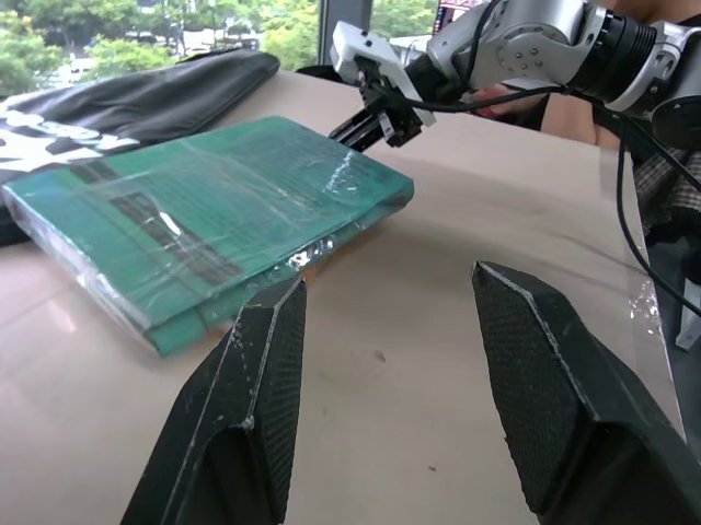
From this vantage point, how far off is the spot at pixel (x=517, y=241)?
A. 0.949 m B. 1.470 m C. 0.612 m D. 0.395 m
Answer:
D.
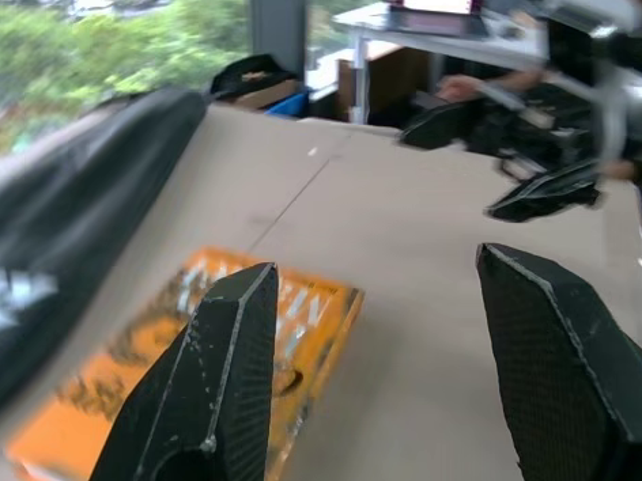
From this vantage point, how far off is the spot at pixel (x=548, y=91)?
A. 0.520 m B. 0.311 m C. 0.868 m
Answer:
B.
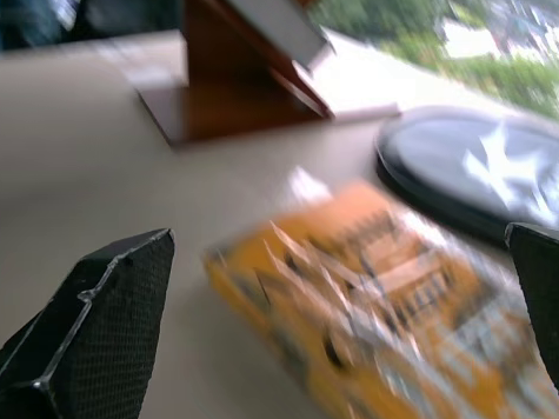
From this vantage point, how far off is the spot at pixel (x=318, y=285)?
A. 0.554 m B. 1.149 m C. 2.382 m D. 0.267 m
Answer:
D.
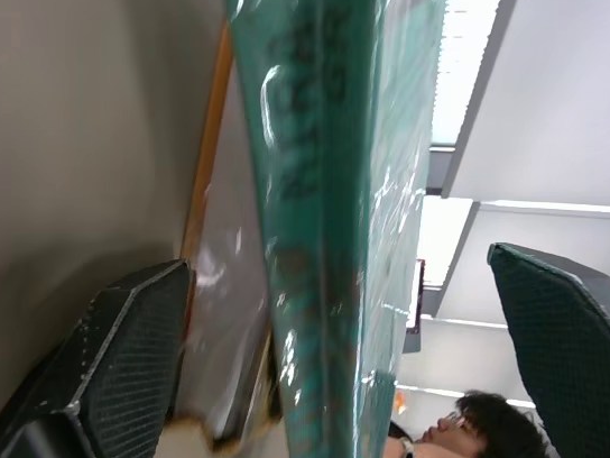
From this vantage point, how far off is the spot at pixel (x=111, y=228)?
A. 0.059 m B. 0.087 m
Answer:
B.
